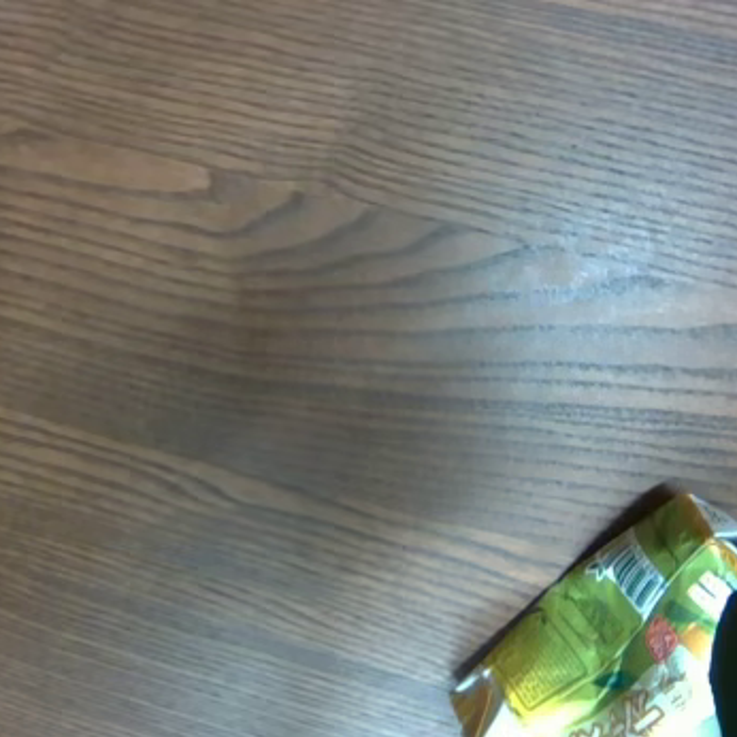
Input: My fingers need to get to the green packet located at [582, 695]. Left or right, up or down, forward or back, by how much each?
[1] right: 9 cm; down: 14 cm; forward: 11 cm [2] right: 9 cm; up: 14 cm; forward: 11 cm [3] left: 9 cm; down: 14 cm; forward: 11 cm [4] left: 9 cm; up: 14 cm; forward: 11 cm
Output: 1
